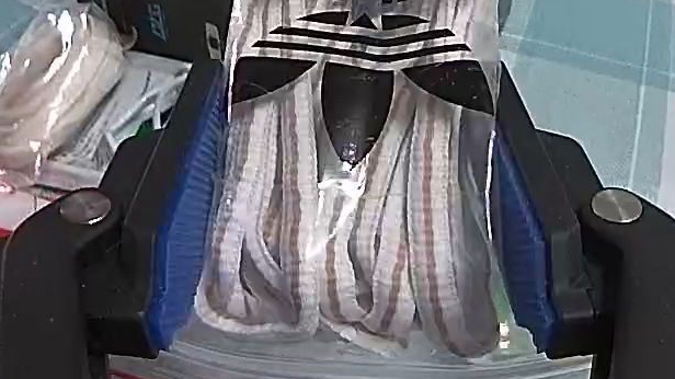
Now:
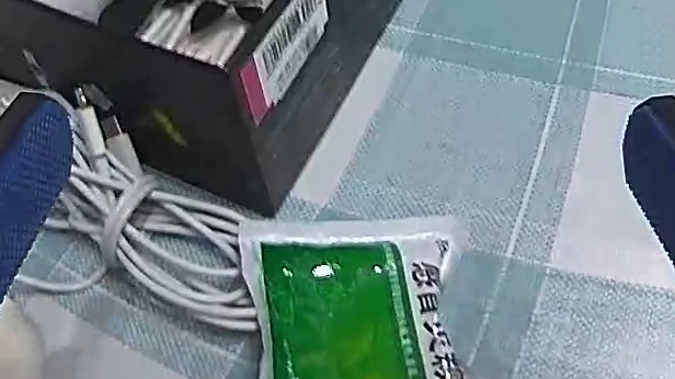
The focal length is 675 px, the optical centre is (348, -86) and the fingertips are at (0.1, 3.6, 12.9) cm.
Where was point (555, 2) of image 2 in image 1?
[631, 23]
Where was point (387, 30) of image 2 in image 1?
[501, 35]
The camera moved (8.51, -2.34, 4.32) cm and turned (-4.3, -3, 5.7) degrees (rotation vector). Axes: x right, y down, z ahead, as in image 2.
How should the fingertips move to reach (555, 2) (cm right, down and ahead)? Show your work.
Same point in image 1: (631, 23)
Lens distortion: too large to triangulate
Depth by eye ~ 30.5 cm
Right of the camera ~ 9.7 cm
Down from the camera ~ 4.1 cm
From the fingertips = (right, down, depth) - fingertips = (9.7, 4.1, 30.5) - (0.1, 3.6, 12.9) = (9.6, 0.5, 17.6) cm
Would closing now pinch that exact spot? no
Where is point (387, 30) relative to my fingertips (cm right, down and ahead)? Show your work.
Same point in image 1: (501, 35)
Lens distortion: small
Corrected for the turn = (501, 35) rotated by (4.3, 3, -5.7) degrees = (546, -33)
Parallax in x = 546 - 387 = 159 px
Pixels from centre = 546 - 348 = 198 px
Depth = (focal length * move right - pixels from centre * move ahead) / parallax = (675 * 8.51 - 198 * 4.32) / 159 = (5744.25 - 855.36) / 159 = 4888.89 / 159 = 30.7 cm
Right of the camera = (x - centre x) * depth / focal length = (387 - 348) * 30.7 / 675 = 1.8 cm
Down from the camera = (y - centre y) * depth / focal length = (30 - (-86)) * 30.7 / 675 = 5.3 cm
From the fingertips = (right, down, depth) - fingertips = (1.8, 5.3, 30.7) - (0.1, 3.6, 12.9) = (1.7, 1.7, 17.8) cm
Would closing now pinch that exact spot? no
